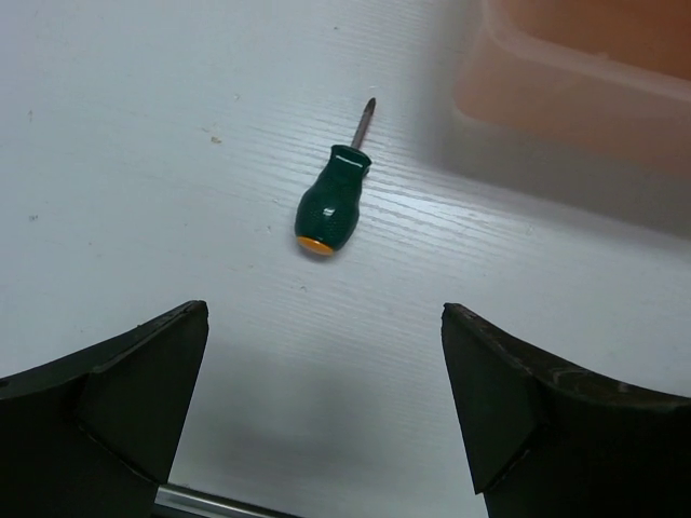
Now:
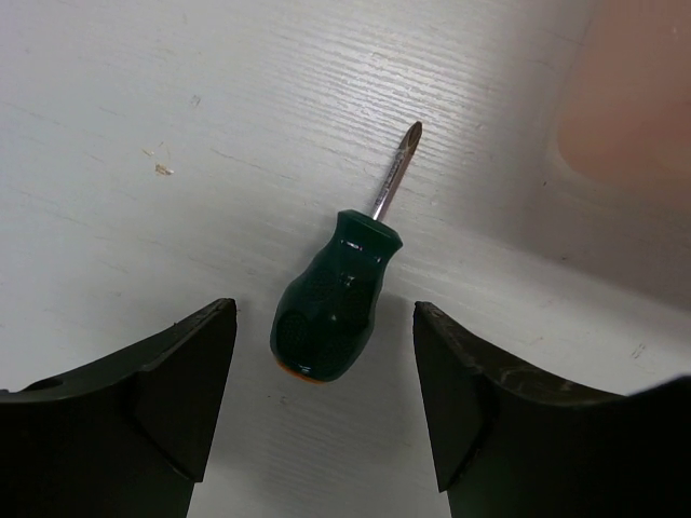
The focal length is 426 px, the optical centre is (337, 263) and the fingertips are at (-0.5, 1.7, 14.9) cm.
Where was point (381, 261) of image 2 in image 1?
[360, 171]
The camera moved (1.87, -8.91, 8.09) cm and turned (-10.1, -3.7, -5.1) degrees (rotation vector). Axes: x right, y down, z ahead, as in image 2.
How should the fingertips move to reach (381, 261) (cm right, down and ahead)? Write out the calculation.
In image 1: (360, 171)
Lens distortion: small
Without the rotation = (360, 171) rotated by (10.1, 3.7, 5.1) degrees = (402, 91)
Parallax in y = 91 - 261 = -170 px
Pixels from centre = 91 - 263 = -172 px
Depth = (focal length * move down - pixels from centre * move ahead) / parallax = (426 * (-8.91) - (-172) * 8.09) / (-170) = (-3795.66 - (-1391.48)) / (-170) = -2404.18 / (-170) = 14.1 cm
Right of the camera = (x - centre x) * depth / focal length = (381 - 337) * 14.1 / 426 = 1.5 cm
Down from the camera = (y - centre y) * depth / focal length = (261 - 263) * 14.1 / 426 = -0.1 cm
From the fingertips = (right, down, depth) - fingertips = (1.5, -0.1, 14.1) - (-0.5, 1.7, 14.9) = (2.0, -1.8, -0.8) cm
Between the fingers? maybe
